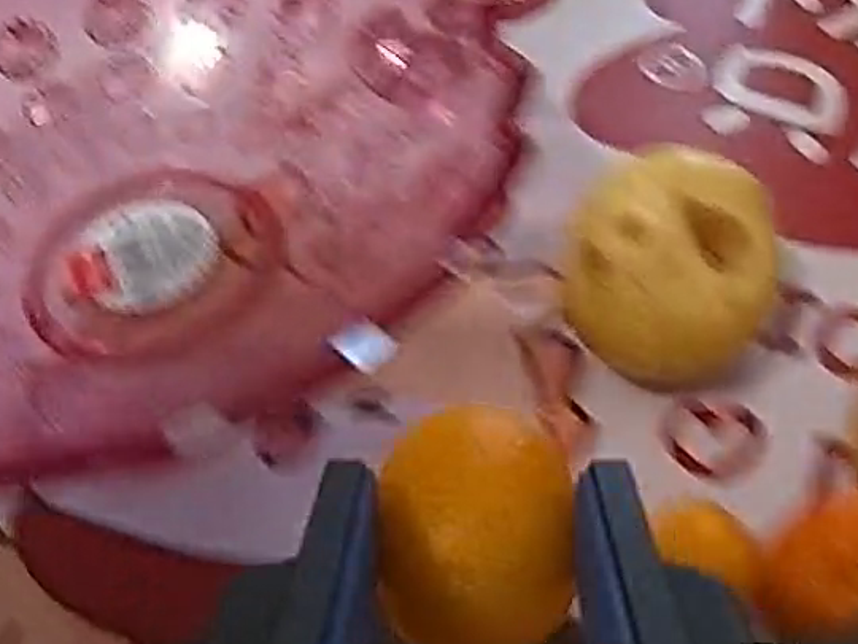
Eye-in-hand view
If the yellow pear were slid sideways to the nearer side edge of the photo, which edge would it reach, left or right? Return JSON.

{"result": "right"}

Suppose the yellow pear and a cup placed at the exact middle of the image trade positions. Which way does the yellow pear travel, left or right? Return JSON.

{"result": "left"}

